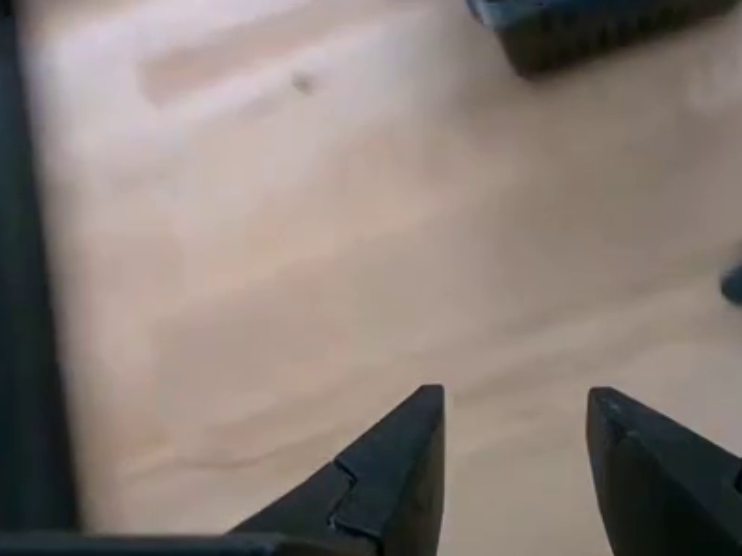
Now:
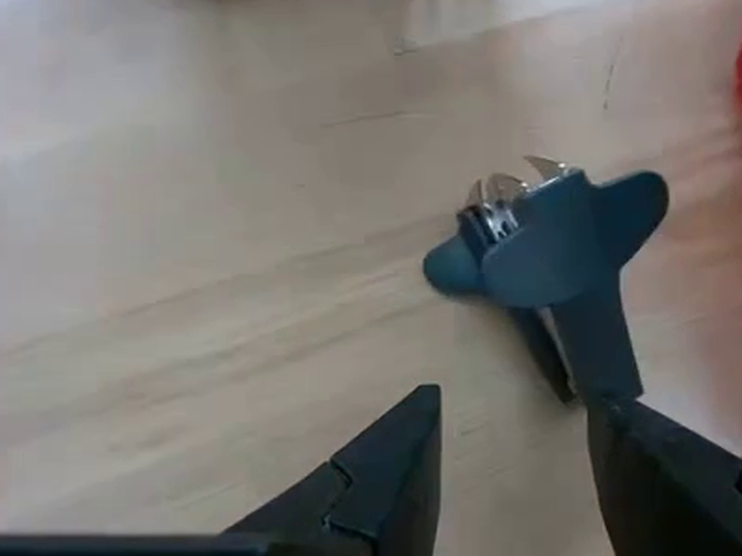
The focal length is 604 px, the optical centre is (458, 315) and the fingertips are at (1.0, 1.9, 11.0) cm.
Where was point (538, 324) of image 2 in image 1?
out of view
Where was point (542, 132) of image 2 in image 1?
out of view
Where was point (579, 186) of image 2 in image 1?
out of view
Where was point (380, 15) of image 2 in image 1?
[666, 89]
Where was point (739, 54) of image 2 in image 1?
out of view
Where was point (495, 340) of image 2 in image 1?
out of view
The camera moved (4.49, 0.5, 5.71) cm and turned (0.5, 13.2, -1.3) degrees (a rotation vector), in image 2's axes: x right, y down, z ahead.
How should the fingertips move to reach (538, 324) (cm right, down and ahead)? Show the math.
In image 1: out of view, so can't triangulate
Estimated depth ≈ 13.5 cm
Right of the camera = (x - centre x) * depth / focal length = (538 - 458) * 13.5 / 604 = 1.8 cm
Down from the camera = (y - centre y) * depth / focal length = (324 - 315) * 13.5 / 604 = 0.2 cm
Offset = (right, down, depth) - fingertips = (1.8, 0.2, 13.5) - (1.0, 1.9, 11.0) = (0.8, -1.7, 2.5) cm
Would the fingertips close on that exact spot? no
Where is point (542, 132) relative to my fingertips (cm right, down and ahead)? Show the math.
In image 1: out of view, so can't triangulate
Estimated depth ≈ 15.5 cm
Right of the camera = (x - centre x) * depth / focal length = (542 - 458) * 15.5 / 604 = 2.2 cm
Down from the camera = (y - centre y) * depth / focal length = (132 - 315) * 15.5 / 604 = -4.7 cm
Offset = (right, down, depth) - fingertips = (2.2, -4.7, 15.5) - (1.0, 1.9, 11.0) = (1.2, -6.6, 4.5) cm
Would the fingertips close on that exact spot? no
